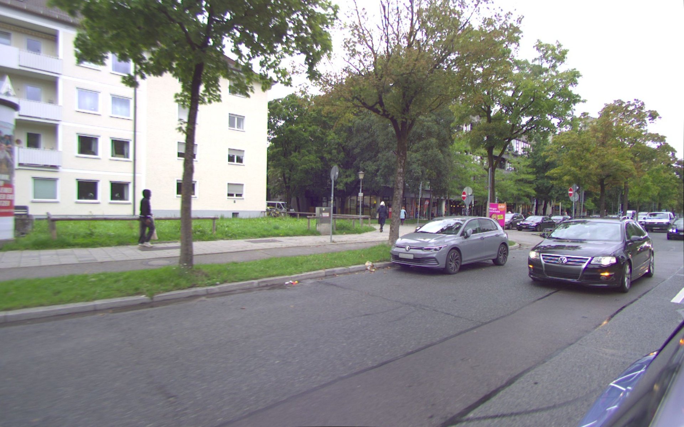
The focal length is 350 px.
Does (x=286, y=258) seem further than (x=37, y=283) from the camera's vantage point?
Yes

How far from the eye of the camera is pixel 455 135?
17.2m

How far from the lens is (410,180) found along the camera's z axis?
98.2ft

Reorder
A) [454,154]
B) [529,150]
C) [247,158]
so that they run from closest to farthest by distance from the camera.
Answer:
[247,158], [454,154], [529,150]

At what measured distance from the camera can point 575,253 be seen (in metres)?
7.07

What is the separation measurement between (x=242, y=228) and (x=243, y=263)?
7.31m

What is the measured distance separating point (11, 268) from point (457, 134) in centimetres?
1670

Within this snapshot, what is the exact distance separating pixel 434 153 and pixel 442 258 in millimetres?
21812

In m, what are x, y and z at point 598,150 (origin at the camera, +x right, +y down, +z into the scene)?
(17.86, -3.87, 24.17)

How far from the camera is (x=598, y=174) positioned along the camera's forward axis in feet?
77.1

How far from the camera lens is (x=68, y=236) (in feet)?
36.1

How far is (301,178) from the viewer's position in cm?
3679

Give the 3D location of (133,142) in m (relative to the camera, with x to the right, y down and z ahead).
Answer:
(-14.83, -4.70, 25.64)

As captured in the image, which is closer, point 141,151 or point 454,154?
point 141,151

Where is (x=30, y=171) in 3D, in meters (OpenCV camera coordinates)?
(-19.04, -2.28, 21.94)

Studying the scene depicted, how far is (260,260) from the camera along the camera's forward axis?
9161 mm

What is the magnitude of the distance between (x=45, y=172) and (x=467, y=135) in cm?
2536

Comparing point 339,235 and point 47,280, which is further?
point 339,235

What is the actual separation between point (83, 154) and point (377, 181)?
22.7 m

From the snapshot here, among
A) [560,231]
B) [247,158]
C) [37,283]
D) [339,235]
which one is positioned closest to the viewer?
[37,283]

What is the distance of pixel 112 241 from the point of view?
11285mm

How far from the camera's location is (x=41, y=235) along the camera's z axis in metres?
11.2

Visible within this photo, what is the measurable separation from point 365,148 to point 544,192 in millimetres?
35689
